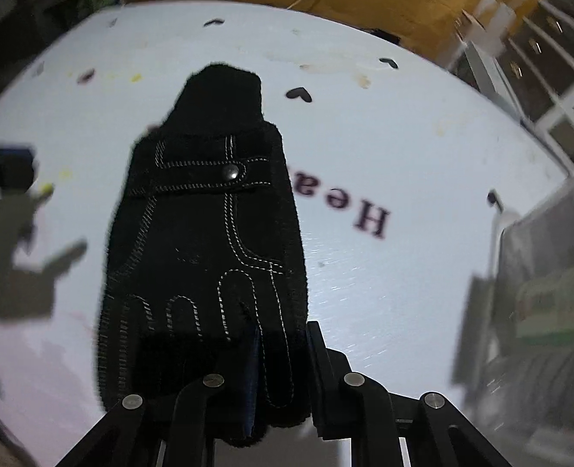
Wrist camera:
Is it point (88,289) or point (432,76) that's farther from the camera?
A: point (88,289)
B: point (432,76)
B
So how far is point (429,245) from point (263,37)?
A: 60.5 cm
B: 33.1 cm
B
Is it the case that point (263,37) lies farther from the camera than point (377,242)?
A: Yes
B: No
A
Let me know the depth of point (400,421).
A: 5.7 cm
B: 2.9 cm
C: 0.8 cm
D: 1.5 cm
A
